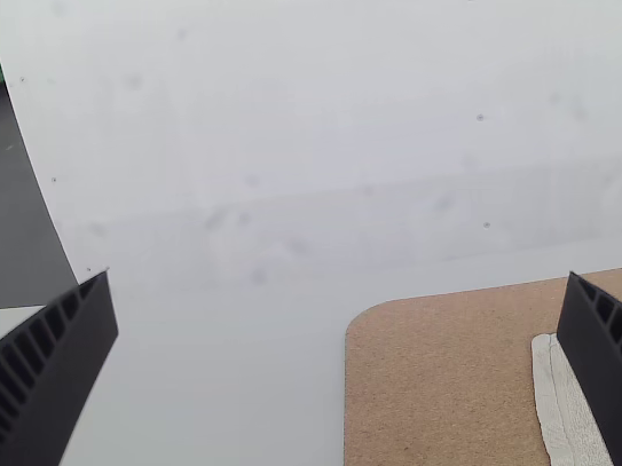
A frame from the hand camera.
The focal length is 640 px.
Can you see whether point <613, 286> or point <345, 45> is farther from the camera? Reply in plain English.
Between point <613, 286> and point <345, 45>, the more distant from the lens is point <345, 45>.
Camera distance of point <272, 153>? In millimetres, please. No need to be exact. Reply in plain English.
Point <272, 153> sits 673 mm from the camera.
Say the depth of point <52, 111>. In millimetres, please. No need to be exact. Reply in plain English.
Point <52, 111> sits 644 mm from the camera.
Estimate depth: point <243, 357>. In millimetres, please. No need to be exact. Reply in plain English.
Seen from the camera, point <243, 357> lies at a depth of 447 mm.
